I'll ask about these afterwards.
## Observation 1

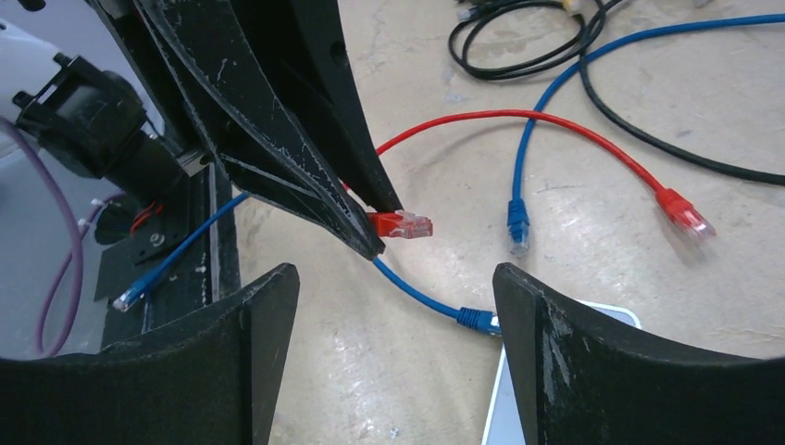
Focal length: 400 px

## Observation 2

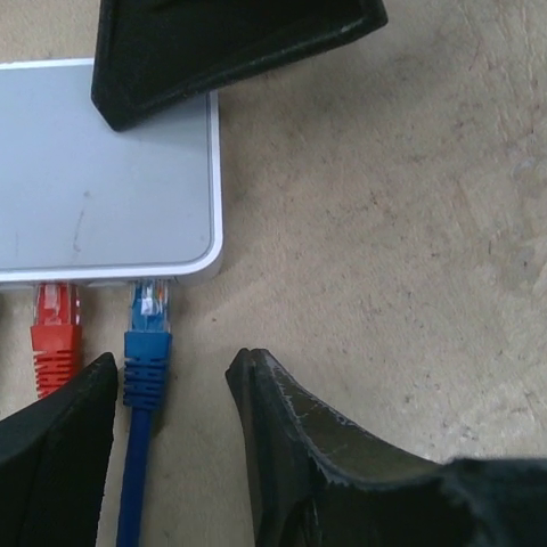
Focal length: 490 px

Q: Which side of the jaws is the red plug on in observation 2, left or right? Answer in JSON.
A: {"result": "left"}
